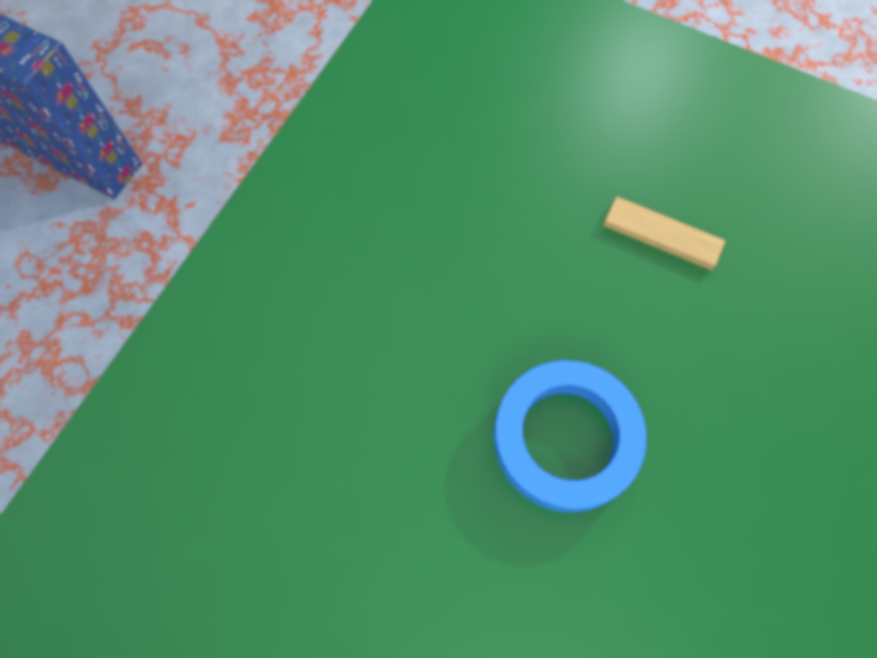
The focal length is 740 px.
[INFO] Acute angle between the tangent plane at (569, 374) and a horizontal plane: 0°
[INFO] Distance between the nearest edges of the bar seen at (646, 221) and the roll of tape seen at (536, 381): 14 centimetres
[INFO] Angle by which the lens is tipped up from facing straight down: 21°
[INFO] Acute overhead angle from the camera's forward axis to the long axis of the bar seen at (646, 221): 64°
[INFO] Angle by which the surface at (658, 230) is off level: 1°
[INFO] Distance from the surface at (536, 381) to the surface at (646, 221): 19 centimetres
